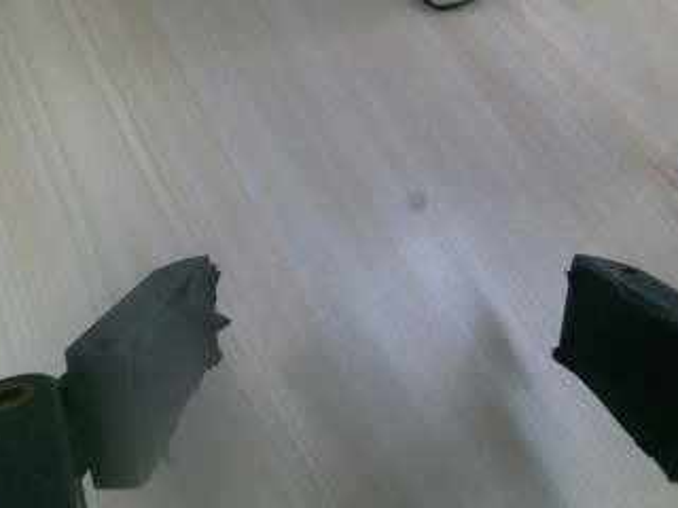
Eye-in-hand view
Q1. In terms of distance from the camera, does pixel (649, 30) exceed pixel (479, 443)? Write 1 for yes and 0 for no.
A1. 1

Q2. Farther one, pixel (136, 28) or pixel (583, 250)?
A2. Pixel (136, 28)

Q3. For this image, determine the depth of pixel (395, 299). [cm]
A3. Approximately 12.9 centimeters

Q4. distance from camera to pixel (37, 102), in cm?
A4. Approximately 15.3 centimeters

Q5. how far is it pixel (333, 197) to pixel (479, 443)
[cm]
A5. Approximately 7.9 centimeters

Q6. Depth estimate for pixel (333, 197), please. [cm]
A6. Approximately 13.9 centimeters

